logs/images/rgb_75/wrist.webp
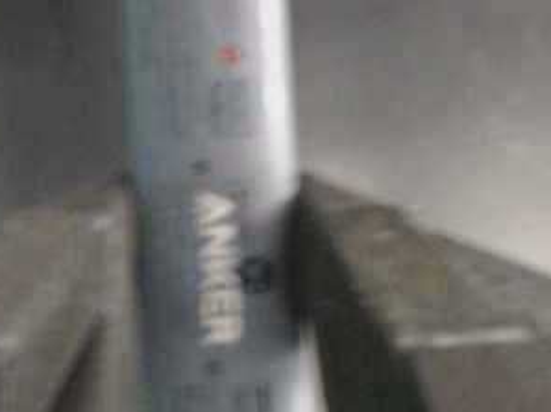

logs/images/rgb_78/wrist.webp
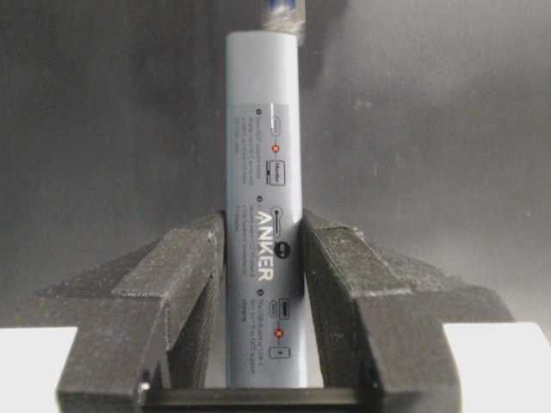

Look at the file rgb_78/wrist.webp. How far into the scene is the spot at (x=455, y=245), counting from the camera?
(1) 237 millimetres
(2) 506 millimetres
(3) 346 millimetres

1

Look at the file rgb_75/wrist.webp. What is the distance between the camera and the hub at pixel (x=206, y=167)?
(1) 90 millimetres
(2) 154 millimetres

2

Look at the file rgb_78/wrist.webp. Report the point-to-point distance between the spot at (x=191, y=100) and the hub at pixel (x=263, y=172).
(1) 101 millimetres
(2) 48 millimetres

1

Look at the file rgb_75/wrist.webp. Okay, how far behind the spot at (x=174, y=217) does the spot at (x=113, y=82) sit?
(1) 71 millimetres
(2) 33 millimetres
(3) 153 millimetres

1

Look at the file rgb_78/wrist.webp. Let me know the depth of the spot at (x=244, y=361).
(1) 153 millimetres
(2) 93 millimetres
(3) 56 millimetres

1

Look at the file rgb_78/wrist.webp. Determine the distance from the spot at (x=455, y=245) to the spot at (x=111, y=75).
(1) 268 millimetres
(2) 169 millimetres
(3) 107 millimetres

2

